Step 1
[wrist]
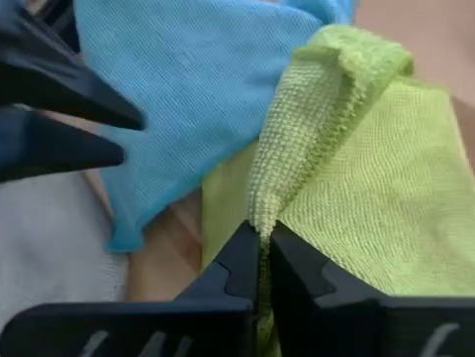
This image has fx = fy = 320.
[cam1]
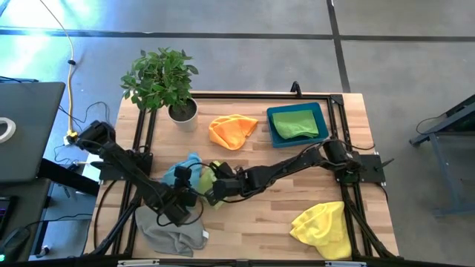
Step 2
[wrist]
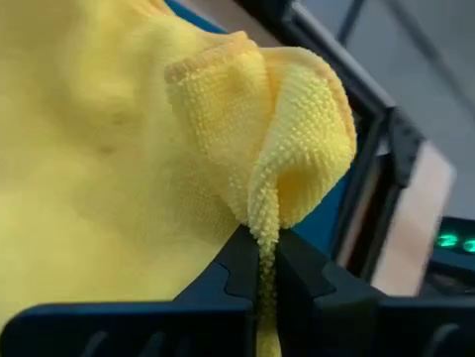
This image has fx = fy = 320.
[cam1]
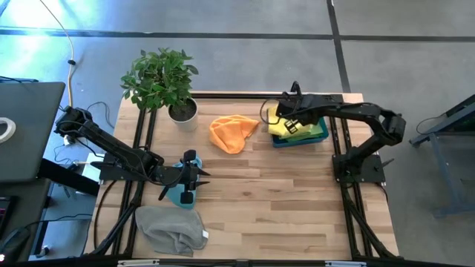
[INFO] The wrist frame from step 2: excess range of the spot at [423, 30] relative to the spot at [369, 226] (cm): 136.3
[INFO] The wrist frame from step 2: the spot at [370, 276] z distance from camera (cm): 32.0
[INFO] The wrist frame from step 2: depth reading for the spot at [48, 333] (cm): 3.5
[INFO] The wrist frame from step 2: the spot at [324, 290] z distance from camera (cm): 6.2
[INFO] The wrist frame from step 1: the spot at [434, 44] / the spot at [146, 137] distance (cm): 19.3
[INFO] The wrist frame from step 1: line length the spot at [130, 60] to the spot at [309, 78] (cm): 13.7
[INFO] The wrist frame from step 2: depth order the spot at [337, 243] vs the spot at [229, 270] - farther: spot at [337, 243]
